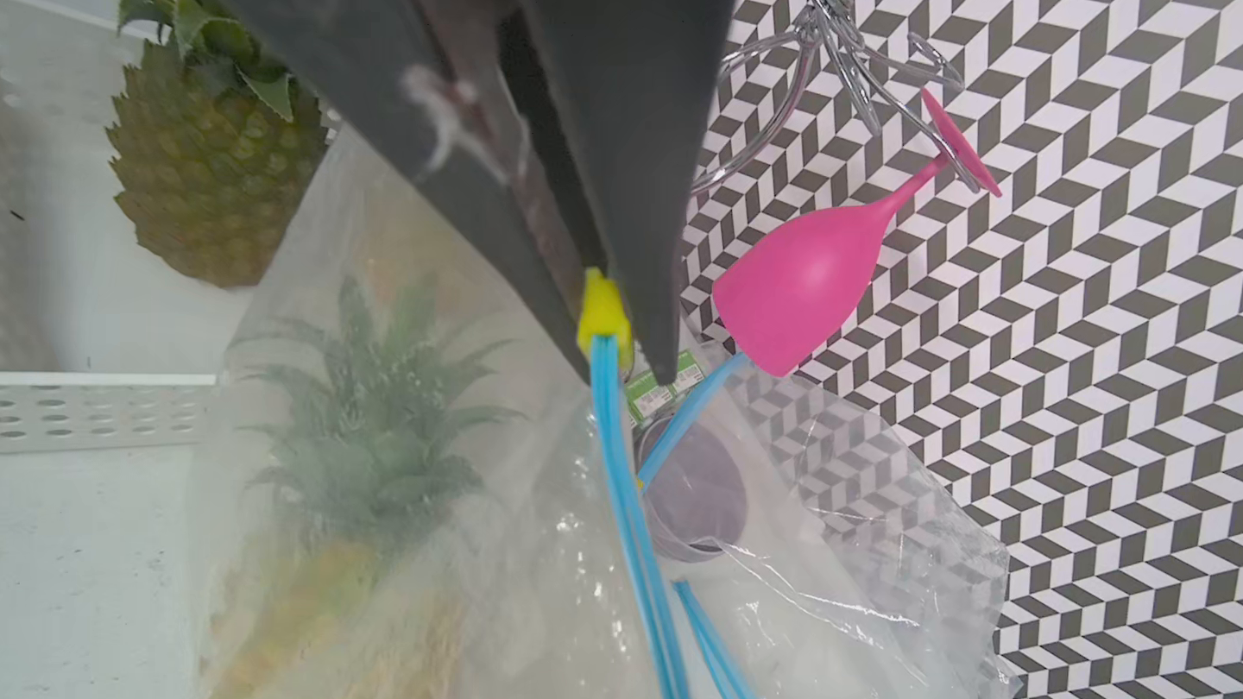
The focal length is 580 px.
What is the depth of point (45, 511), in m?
0.283
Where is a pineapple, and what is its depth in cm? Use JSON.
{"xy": [217, 133], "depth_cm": 29.5}
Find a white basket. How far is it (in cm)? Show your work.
Location: (27, 312)
Opposite edges: (41, 449), (75, 13)
Size in pixels = sqrt((75 - 41)^2 + (449 - 13)^2) = 437 px
Actual size ≈ 22.4 cm
Distance from the camera = focal length * actual size / size in pixels = 580 * 22.4 / 437 = 29.7 cm
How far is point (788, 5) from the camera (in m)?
0.521
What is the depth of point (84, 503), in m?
0.293
